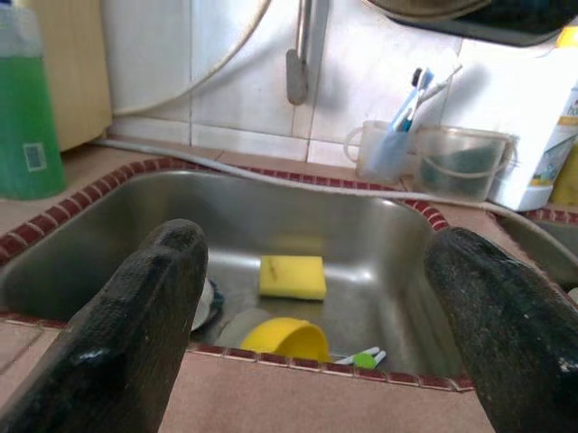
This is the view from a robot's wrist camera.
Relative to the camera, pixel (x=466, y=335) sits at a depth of 82 mm.
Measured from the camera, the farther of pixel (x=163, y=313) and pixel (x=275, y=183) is pixel (x=275, y=183).
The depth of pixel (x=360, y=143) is 526 mm.
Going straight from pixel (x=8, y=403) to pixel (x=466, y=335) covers 85 mm.
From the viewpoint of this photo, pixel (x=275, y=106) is 551 mm away.
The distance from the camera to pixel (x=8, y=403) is 51 mm.
